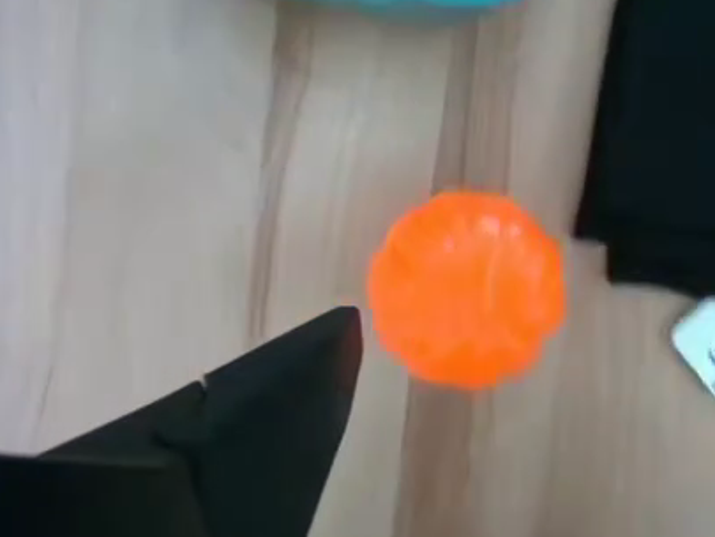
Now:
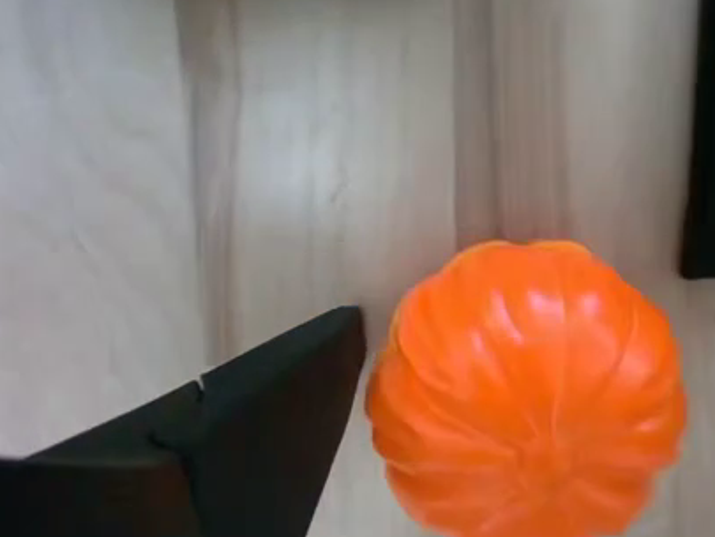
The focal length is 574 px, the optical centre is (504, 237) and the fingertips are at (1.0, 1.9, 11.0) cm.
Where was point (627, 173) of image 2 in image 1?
[547, 166]
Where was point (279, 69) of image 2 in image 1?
[335, 73]
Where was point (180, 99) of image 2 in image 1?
[268, 76]
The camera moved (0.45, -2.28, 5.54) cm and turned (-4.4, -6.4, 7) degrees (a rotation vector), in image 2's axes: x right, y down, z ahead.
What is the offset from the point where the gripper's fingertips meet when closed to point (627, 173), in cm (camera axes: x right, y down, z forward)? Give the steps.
Same point in image 1: (547, 166)
Lens distortion: small
Corrected for the turn = (547, 166) rotated by (4.4, 6.4, -7) degrees = (601, 111)
Shift in y = 111 - 173 = -62 px
Pixels from centre = 111 - 237 = -126 px
Depth = (focal length × move down - pixels from centre × move ahead) / shift = (574 × (-2.28) - (-126) × 5.54) / (-62) = (-1308.72 - (-698.04)) / (-62) = -610.68 / (-62) = 9.8 cm
Right of the camera = (x - centre x) × depth / focal length = (627 - 504) × 9.8 / 574 = 2.1 cm
Down from the camera = (y - centre y) × depth / focal length = (173 - 237) × 9.8 / 574 = -1.1 cm
Offset = (right, down, depth) - fingertips = (2.1, -1.1, 9.8) - (1.0, 1.9, 11.0) = (1.1, -3.0, -1.2) cm
Would the fingertips close on that exact spot? no
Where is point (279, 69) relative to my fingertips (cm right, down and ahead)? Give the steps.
Same point in image 1: (335, 73)
Lens distortion: small
Corrected for the turn = (335, 73) rotated by (4.4, 6.4, -7) degrees = (378, 48)
Shift in x = 378 - 279 = 99 px
Pixels from centre = 378 - 504 = -126 px
Depth = (focal length × move right - pixels from centre × move ahead) / shift = (574 × 0.45 - (-126) × 5.54) / 99 = (258.3 - (-698.04)) / 99 = 956.34 / 99 = 9.7 cm
Right of the camera = (x - centre x) × depth / focal length = (279 - 504) × 9.7 / 574 = -3.8 cm
Down from the camera = (y - centre y) × depth / focal length = (69 - 237) × 9.7 / 574 = -2.8 cm
Offset = (right, down, depth) - fingertips = (-3.8, -2.8, 9.7) - (1.0, 1.9, 11.0) = (-4.8, -4.7, -1.3) cm
Would the fingertips close on that exact spot? no
